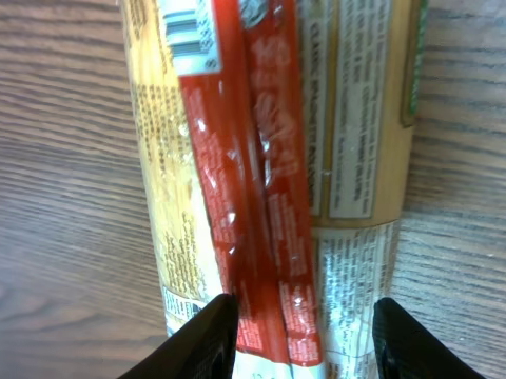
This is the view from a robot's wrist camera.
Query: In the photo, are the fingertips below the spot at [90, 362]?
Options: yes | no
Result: no
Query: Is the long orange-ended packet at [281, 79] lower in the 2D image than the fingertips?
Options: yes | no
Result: no
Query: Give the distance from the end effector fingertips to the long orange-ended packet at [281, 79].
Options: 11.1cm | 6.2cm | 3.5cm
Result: 6.2cm
